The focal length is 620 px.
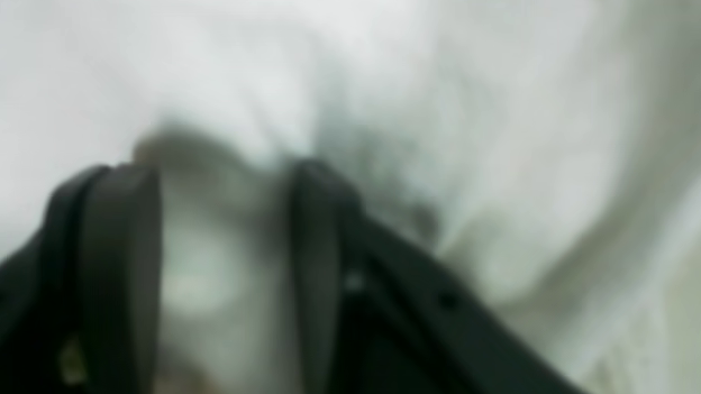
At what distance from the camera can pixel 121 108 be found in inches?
4.68

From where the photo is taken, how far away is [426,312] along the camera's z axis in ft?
0.258

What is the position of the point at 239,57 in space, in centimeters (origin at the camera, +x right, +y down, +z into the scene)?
(-2.1, -2.6, 11.6)

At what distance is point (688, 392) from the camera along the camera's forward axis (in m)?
0.107

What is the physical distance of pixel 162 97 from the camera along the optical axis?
117 mm

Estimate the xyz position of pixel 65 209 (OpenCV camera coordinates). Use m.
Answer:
(-0.041, 0.002, 0.083)

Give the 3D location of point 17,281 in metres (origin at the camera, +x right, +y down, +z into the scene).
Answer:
(-0.046, 0.012, 0.078)

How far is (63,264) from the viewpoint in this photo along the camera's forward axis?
0.259ft

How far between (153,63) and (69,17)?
2.2cm

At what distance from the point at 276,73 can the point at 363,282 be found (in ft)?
0.156

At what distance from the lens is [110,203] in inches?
3.30

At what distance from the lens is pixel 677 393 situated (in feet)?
0.351

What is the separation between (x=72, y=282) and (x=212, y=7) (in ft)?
0.203

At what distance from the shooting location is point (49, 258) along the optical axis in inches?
3.12

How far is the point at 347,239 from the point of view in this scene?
8.9cm
